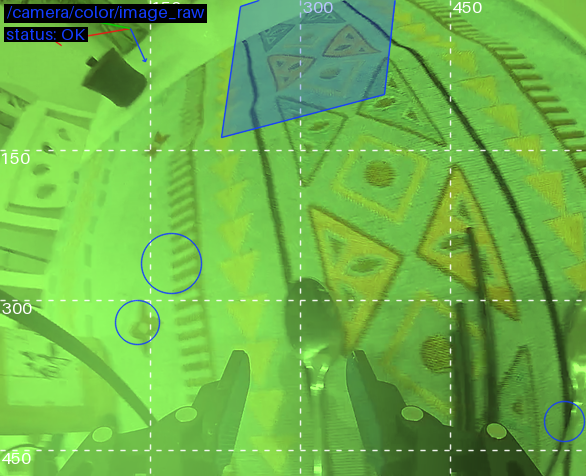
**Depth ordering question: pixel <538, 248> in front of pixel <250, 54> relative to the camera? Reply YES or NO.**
YES

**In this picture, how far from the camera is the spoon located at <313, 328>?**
13.7 cm

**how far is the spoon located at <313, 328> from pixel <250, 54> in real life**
29.8 cm

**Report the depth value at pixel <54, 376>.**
14.8 cm

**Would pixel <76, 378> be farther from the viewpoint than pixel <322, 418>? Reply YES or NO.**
YES

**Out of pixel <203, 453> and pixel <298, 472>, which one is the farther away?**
Pixel <298, 472>

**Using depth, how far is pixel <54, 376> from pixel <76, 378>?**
2.2 cm

